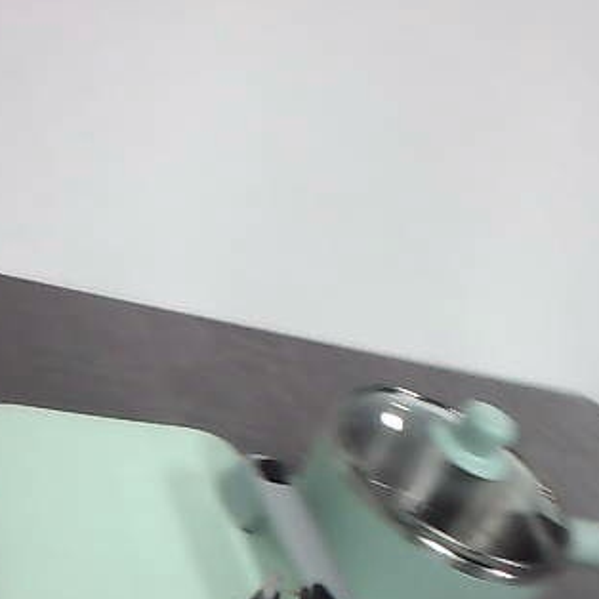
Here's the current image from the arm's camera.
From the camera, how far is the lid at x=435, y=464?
Approx. 486mm
